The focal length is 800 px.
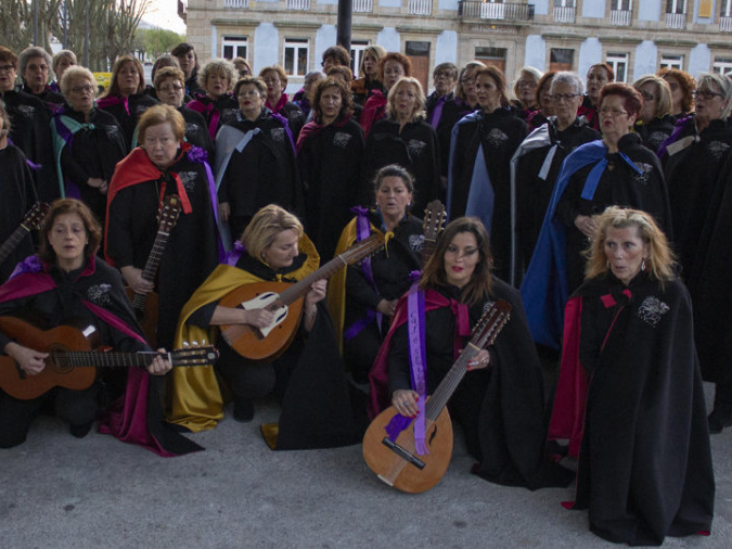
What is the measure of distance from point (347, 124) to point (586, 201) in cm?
240

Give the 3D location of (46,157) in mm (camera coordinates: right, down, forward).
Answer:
(-2568, -937, 6302)

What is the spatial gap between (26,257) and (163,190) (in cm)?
94

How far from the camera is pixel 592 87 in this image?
7407mm

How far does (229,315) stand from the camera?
4.61 m

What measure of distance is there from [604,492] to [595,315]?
0.85m

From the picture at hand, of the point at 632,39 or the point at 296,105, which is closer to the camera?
the point at 296,105

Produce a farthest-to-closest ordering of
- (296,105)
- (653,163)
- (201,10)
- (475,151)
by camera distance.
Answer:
1. (201,10)
2. (296,105)
3. (475,151)
4. (653,163)

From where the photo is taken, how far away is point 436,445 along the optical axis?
3950mm

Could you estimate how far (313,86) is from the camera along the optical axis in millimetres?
6798

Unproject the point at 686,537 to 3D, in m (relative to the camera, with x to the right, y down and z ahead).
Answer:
(1.41, 1.16, 3.63)

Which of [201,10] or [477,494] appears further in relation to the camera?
[201,10]

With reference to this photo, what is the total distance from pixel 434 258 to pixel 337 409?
103 centimetres

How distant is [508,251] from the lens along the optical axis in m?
6.57

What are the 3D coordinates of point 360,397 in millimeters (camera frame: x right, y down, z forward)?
(-35, 753, 4917)

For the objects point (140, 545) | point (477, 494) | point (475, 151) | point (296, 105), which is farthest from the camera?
point (296, 105)

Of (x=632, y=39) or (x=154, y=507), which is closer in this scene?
(x=154, y=507)

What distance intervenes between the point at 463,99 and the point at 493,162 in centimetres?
112

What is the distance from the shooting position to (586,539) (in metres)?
3.58

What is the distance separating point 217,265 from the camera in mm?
5240

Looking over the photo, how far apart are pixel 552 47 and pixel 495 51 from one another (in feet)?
9.66

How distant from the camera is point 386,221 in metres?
5.16

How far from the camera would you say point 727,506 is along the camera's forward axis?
3971 millimetres
